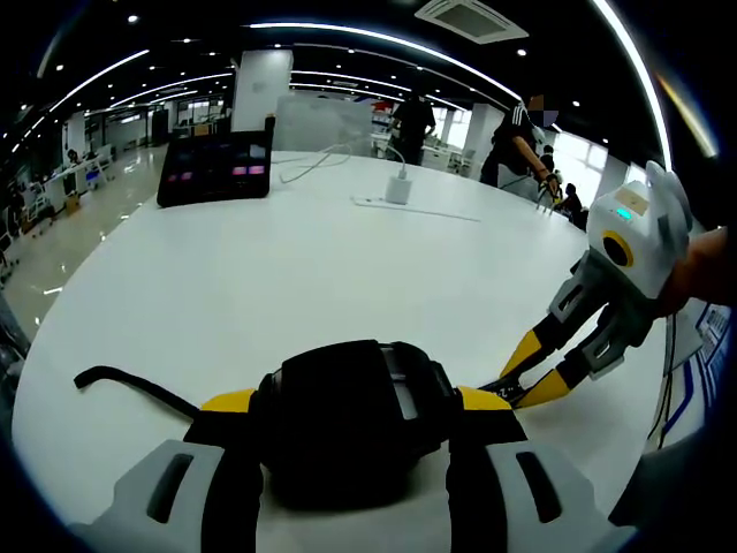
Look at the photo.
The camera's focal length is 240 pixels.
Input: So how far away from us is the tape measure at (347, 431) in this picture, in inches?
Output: 2.5 inches
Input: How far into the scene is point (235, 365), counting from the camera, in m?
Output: 0.150 meters
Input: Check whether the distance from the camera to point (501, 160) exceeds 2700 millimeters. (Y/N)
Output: N
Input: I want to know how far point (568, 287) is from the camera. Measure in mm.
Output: 147 millimeters
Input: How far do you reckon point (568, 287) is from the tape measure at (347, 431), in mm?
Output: 196 millimeters
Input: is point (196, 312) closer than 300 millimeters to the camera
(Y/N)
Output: Y
